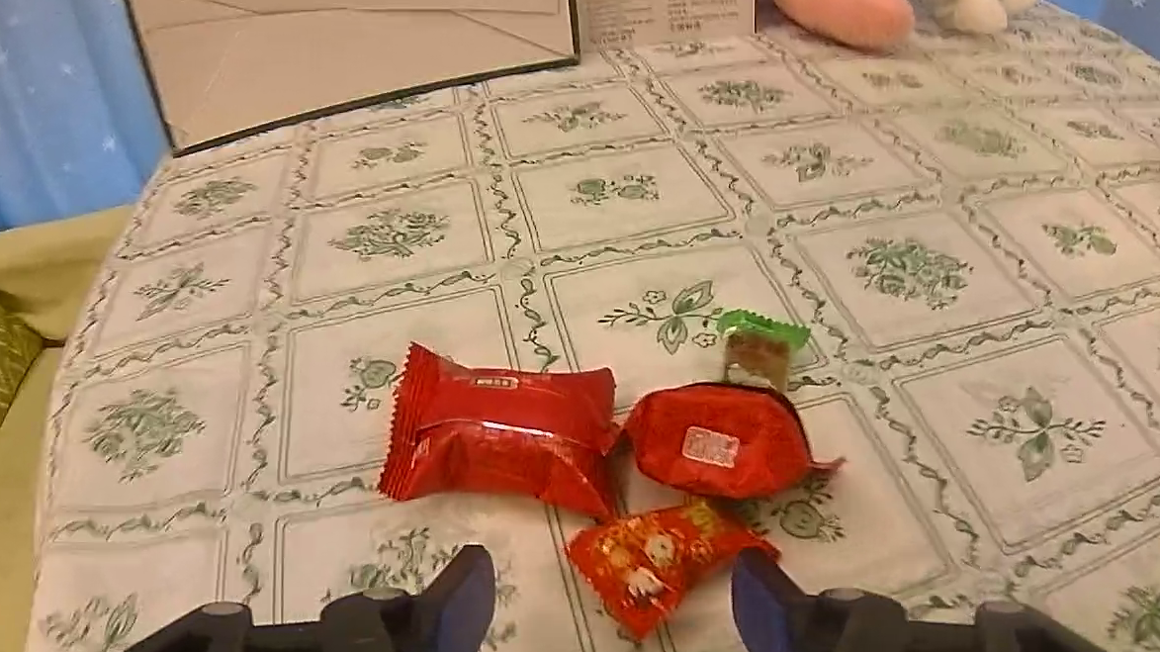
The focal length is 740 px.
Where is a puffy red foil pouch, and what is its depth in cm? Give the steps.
Position in the image: (464, 428)
Endpoints: (393, 420), (615, 441)
Size in the image = sqrt((615 - 393)^2 + (441 - 420)^2) = 223 px
True size ≈ 6.5 cm
Depth = focal length * true size / size in the image = 740 * 6.5 / 223 = 21.6 cm
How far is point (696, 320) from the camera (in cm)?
26.5
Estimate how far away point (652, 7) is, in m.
0.455
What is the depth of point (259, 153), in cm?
39.1
